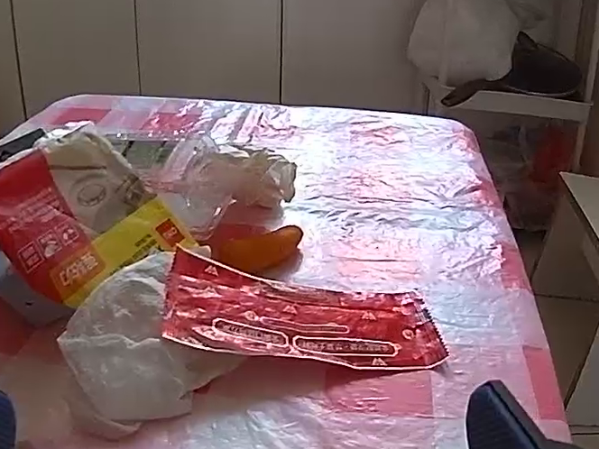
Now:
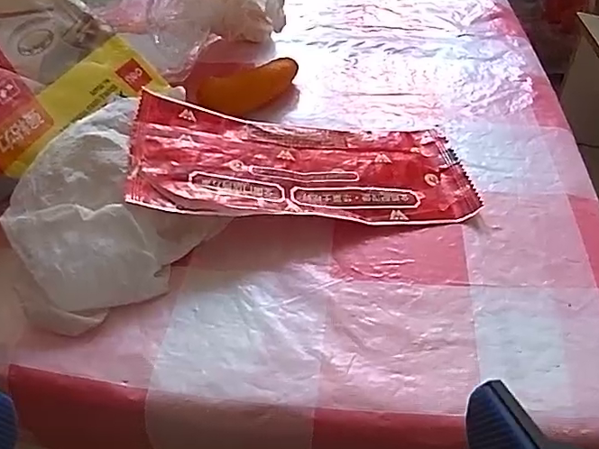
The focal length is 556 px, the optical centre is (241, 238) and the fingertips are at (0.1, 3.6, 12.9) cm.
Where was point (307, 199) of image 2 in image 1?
[306, 346]
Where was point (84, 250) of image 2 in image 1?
[127, 372]
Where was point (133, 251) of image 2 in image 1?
[166, 377]
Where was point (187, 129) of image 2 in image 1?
[211, 282]
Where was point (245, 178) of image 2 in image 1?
[257, 327]
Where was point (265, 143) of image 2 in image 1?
[274, 299]
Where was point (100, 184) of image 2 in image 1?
[141, 321]
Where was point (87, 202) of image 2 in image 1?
[131, 334]
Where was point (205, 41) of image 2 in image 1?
[225, 204]
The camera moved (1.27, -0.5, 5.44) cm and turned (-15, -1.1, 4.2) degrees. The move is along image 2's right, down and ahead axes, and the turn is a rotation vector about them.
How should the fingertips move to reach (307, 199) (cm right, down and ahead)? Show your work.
Same point in image 1: (306, 346)
Lens distortion: too large to triangulate
Depth ≈ 22.5 cm
Right of the camera = (x - centre x) * depth / focal length = (307 - 241) * 22.5 / 556 = 2.7 cm
Down from the camera = (y - centre y) * depth / focal length = (199 - 238) * 22.5 / 556 = -1.6 cm
From the fingertips = (right, down, depth) - fingertips = (2.7, -1.6, 22.5) - (0.1, 3.6, 12.9) = (2.6, -5.2, 9.6) cm
Would the fingertips close on that exact spot? no
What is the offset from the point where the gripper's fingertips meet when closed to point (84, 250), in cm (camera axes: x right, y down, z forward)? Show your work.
Same point in image 1: (127, 372)
Lens distortion: small
Corrected for the turn = (127, 372) rotated by (15, 1.1, -4.2) degrees = (146, 231)
Shift in x = 146 - 84 = 62 px
Pixels from centre = 146 - 241 = -95 px
Depth = (focal length * move right - pixels from centre * move ahead) / shift = (556 * 1.27 - (-95) * 5.44) / 62 = (706.12 - (-516.8)) / 62 = 1222.92 / 62 = 19.7 cm
Right of the camera = (x - centre x) * depth / focal length = (84 - 241) * 19.7 / 556 = -5.6 cm
Down from the camera = (y - centre y) * depth / focal length = (250 - 238) * 19.7 / 556 = 0.4 cm
From the fingertips = (right, down, depth) - fingertips = (-5.6, 0.4, 19.7) - (0.1, 3.6, 12.9) = (-5.7, -3.2, 6.8) cm
Would the fingertips close on that exact spot? no
